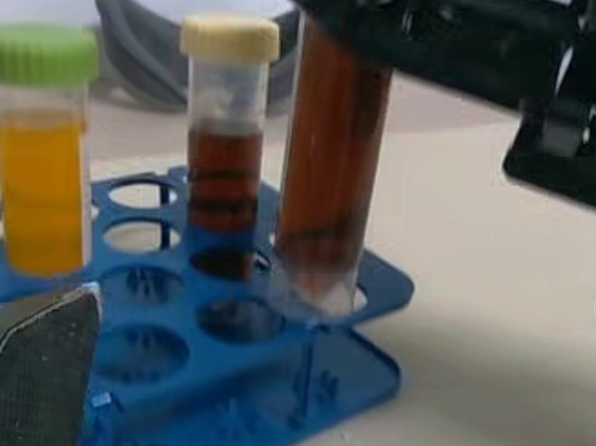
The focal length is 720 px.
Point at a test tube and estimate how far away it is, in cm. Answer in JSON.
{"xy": [37, 66], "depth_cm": 20.4}
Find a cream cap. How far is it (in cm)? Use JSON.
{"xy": [232, 39], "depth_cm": 24.6}
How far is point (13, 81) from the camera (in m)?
0.207
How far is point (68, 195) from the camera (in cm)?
23.1
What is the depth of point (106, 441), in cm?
18.6
